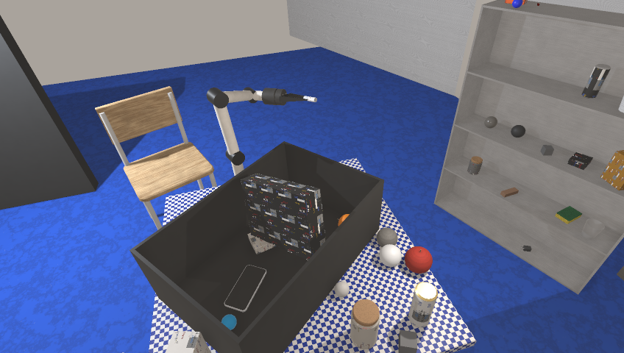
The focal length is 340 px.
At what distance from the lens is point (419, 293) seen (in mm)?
808

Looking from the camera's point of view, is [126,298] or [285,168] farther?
[126,298]

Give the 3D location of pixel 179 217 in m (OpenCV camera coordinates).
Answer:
(-0.367, 0.113, 0.930)

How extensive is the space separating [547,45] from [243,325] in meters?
1.766

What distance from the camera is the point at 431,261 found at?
974mm

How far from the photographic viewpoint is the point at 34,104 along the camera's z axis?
7.032ft

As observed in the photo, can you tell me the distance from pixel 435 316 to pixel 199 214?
720 mm

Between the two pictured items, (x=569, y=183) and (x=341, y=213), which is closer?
(x=341, y=213)

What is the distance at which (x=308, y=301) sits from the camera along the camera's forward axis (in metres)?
0.862

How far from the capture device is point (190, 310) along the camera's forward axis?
2.552ft

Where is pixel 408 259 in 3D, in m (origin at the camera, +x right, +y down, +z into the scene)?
(0.282, 0.245, 0.983)

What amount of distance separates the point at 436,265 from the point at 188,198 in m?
1.415

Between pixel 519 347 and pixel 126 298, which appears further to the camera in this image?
pixel 126 298

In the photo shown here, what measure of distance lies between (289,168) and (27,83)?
1925 millimetres

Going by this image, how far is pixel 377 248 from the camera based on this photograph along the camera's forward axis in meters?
1.084

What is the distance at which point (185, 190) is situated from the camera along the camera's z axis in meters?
2.571

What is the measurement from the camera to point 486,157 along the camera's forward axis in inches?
81.27
